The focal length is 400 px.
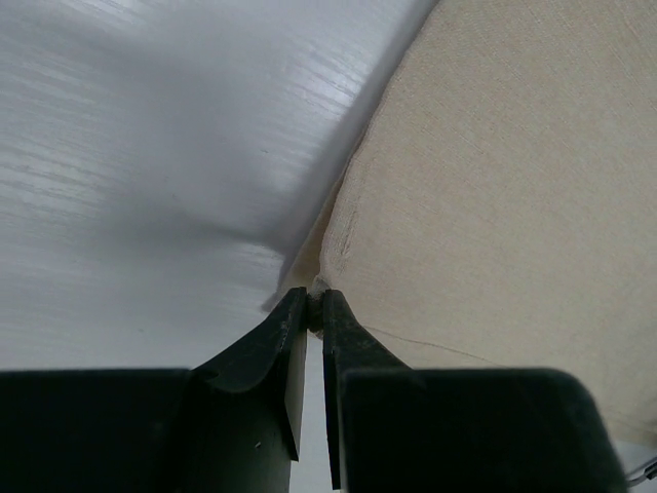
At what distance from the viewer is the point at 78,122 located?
0.128 m

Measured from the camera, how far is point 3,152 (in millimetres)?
125

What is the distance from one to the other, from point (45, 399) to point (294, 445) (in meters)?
0.071

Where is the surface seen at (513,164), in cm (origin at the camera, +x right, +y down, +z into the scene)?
(9.0, -4.3, 19.6)

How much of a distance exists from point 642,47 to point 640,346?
0.824 feet

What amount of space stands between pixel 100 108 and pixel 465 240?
0.559ft

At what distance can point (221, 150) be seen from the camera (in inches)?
5.81

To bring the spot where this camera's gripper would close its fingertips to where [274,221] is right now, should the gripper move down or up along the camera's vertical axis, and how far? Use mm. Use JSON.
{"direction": "up", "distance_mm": 29}

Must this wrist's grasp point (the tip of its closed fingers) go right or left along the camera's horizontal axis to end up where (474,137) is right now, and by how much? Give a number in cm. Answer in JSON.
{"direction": "right", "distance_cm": 7.1}

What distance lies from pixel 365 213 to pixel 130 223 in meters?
0.095

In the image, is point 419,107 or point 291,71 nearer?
point 291,71

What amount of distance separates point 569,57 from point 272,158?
14.2 cm

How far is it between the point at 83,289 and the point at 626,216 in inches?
11.62

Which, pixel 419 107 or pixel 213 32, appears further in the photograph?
pixel 419 107

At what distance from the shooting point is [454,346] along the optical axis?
247mm

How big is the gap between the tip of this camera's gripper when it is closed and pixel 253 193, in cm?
4.8

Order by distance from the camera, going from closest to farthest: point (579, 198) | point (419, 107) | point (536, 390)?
point (536, 390), point (419, 107), point (579, 198)

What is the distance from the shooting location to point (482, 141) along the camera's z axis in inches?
7.24

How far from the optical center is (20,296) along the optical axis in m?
0.145

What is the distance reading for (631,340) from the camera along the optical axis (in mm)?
322

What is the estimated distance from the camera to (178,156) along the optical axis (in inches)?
5.64

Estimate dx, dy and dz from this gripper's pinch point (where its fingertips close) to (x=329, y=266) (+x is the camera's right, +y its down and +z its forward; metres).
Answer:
(0.005, -0.010, 0.036)

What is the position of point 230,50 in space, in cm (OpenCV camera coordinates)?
(-3.4, -6.8, 13.5)

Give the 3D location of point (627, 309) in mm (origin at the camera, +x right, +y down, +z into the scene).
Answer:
(222, 43, 298)

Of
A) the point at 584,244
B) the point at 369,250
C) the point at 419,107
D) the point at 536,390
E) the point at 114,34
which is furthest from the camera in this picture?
the point at 584,244

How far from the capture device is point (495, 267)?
0.743 feet
